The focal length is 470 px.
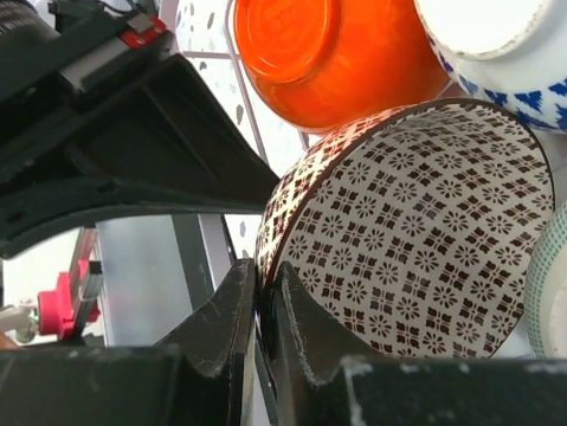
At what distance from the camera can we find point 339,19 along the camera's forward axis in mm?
185

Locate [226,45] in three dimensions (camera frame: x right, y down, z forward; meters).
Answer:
(-0.056, -0.165, 0.457)

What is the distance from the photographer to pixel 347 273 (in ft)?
0.592

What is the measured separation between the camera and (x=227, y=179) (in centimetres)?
19.9

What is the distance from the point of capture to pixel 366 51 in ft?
0.621

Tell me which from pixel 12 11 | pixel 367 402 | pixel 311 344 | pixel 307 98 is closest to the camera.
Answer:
pixel 367 402

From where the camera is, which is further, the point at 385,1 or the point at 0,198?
the point at 385,1

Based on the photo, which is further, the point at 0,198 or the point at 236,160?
the point at 236,160

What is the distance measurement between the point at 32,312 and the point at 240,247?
0.957 meters

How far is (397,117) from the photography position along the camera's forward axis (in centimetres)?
12.5

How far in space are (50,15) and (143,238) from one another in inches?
12.27

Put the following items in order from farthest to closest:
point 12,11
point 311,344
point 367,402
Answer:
1. point 12,11
2. point 311,344
3. point 367,402

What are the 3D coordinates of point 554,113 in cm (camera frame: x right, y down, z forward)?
(7.7, -2.8, 13.3)

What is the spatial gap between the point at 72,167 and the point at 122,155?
2.0cm

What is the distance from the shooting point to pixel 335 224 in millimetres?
171

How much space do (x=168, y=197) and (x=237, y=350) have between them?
112 millimetres

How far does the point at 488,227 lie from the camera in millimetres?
177

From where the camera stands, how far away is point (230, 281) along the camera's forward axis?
0.406 ft

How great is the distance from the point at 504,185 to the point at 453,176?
17 millimetres

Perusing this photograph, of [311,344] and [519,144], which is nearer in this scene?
[311,344]

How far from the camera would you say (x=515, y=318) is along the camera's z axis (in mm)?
174

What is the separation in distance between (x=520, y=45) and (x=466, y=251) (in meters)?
0.087

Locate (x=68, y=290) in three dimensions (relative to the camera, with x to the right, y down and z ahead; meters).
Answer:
(-0.542, 0.195, 1.149)
